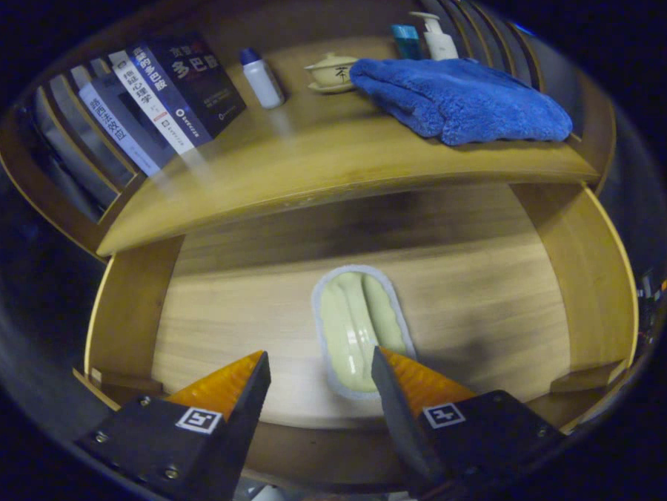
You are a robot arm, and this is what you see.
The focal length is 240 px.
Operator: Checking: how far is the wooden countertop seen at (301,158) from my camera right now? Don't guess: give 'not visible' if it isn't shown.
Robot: 17.2 centimeters
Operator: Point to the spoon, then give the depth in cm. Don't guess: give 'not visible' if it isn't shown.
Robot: not visible
